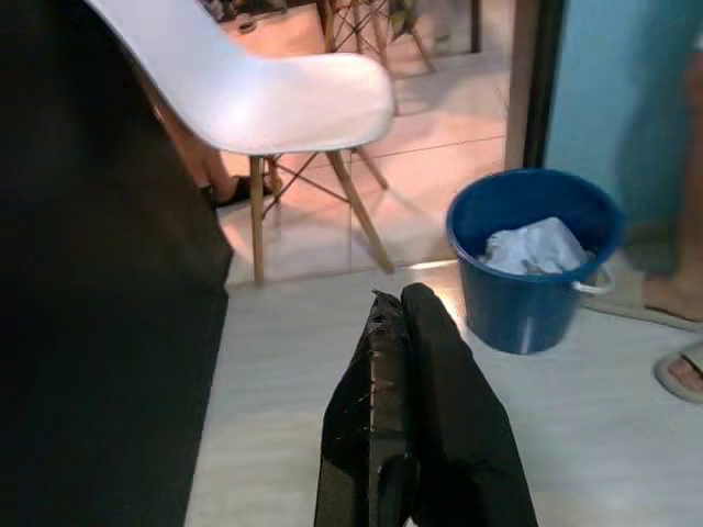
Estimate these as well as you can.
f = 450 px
Prompt: How far does the camera sit from the spot at pixel (626, 107)?
Response: 82.0 centimetres

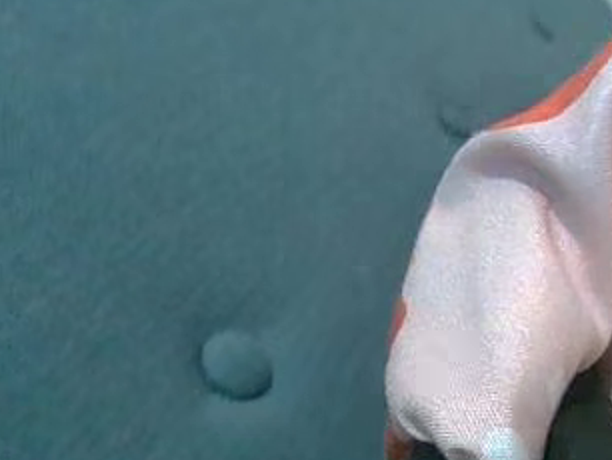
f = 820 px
Prompt: How far does the camera sit from the spot at pixel (485, 35)?
Response: 46.6 centimetres

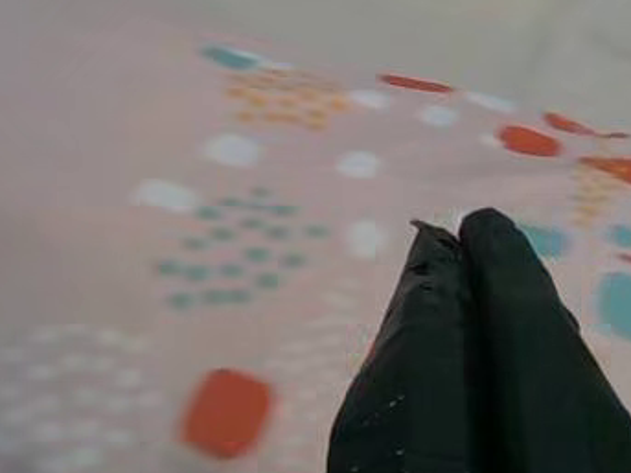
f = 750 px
Prompt: How far does the camera sit from the spot at pixel (190, 313)?
Response: 28.6 centimetres

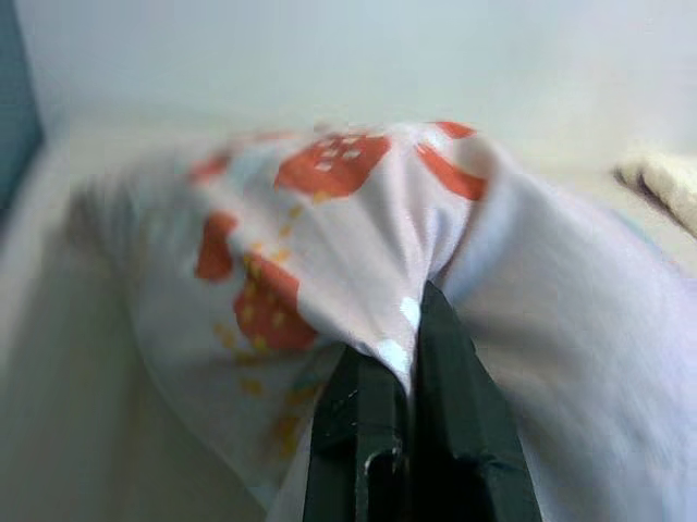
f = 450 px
Prompt: How far does the camera sit from the spot at pixel (412, 230)?
Response: 10.4 centimetres

